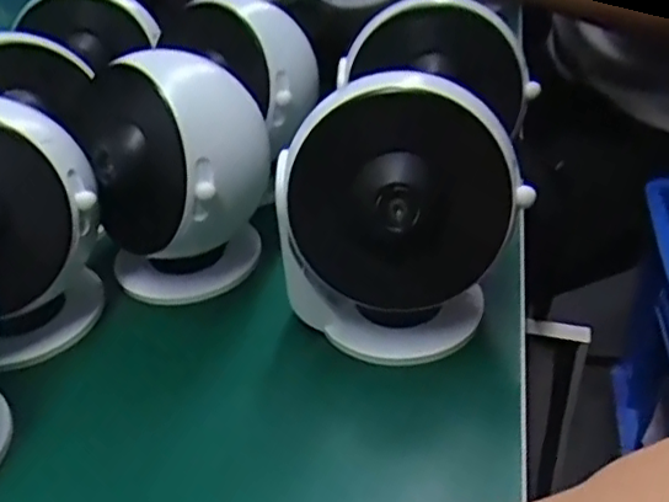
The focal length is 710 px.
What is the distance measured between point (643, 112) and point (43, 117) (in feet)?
2.446

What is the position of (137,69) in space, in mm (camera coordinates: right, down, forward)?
(-95, -88, 344)

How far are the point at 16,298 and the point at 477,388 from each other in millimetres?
231

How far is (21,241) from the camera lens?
1.087 ft

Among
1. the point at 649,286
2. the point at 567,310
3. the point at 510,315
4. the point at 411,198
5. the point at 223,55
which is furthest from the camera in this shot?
the point at 567,310

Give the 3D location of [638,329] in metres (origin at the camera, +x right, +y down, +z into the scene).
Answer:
(0.351, 0.090, 0.821)

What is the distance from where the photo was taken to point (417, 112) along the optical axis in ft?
0.988

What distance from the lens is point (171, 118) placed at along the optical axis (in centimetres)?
33.4

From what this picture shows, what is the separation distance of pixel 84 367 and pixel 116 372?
1.7 cm

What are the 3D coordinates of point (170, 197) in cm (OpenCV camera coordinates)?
(-8.0, -2.6, 34.6)

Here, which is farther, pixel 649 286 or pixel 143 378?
pixel 649 286

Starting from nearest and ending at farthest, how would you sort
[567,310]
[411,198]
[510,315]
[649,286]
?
[411,198], [510,315], [649,286], [567,310]

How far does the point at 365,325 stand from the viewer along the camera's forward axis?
356mm

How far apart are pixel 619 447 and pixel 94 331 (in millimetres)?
671

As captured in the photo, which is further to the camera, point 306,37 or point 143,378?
point 306,37

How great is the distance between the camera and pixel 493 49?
1.251 feet

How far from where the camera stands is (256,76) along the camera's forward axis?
41.6 cm

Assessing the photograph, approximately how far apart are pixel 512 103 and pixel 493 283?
0.101 meters

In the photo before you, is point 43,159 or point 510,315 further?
point 510,315

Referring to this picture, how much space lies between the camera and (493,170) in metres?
0.302

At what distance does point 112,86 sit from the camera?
36.8 centimetres

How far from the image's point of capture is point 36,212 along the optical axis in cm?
33.0

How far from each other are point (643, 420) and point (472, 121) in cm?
67.3
